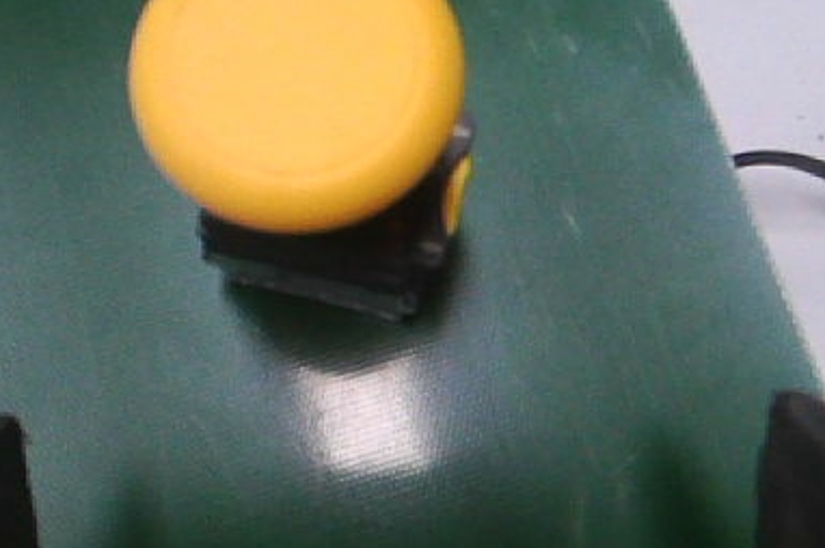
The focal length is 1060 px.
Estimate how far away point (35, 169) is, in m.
0.193
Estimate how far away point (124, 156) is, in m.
0.194
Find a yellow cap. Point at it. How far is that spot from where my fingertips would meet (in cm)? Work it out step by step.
Where the fingertips would meet: at (415, 489), depth ~ 11.7 cm
Yellow cap: at (296, 48), depth ~ 11.9 cm
Forward = object depth - fingertip depth = 11.9 - 11.7 = 0.2 cm
Right of the fingertips ~ -1.3 cm
Down from the fingertips ~ -4.9 cm
Straight-line distance = sqrt(forward**2 + right**2 + down**2) = sqrt(0.2**2 + (-1.3)**2 + (-4.9)**2) = 5.1 cm
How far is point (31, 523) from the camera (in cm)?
11.2
